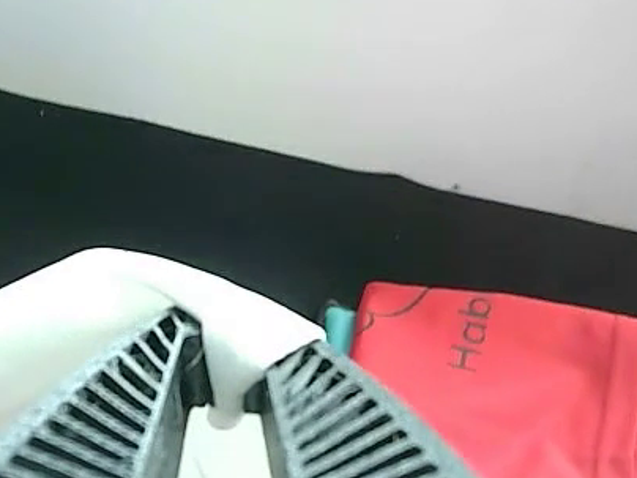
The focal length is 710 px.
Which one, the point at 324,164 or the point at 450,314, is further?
the point at 324,164

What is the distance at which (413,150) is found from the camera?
54.8cm

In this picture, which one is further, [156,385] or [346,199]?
[346,199]

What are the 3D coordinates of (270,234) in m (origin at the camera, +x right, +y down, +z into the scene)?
(-0.035, -0.003, 0.517)

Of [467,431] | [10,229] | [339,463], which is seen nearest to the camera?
[339,463]

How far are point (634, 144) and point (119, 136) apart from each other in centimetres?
37.8

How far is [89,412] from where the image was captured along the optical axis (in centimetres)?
9.9

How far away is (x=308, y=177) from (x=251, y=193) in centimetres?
5.0

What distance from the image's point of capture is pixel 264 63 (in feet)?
1.618

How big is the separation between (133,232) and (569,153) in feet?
1.041

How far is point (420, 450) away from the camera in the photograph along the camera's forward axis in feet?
0.312

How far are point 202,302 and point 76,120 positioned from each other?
1.545 ft

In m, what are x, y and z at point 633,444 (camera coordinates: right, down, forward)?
(0.161, 0.105, 0.395)

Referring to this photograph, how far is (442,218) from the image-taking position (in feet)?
1.842

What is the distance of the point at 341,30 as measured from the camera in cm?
46.4

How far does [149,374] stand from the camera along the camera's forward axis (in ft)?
0.367

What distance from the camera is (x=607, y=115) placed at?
1.637ft

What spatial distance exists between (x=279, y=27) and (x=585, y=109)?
213 mm

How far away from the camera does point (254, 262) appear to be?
0.499 meters

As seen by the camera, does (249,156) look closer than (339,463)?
No

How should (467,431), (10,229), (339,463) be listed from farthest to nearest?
(10,229) → (467,431) → (339,463)

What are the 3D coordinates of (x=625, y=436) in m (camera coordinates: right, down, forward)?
(0.158, 0.102, 0.397)

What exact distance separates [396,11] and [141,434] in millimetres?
395
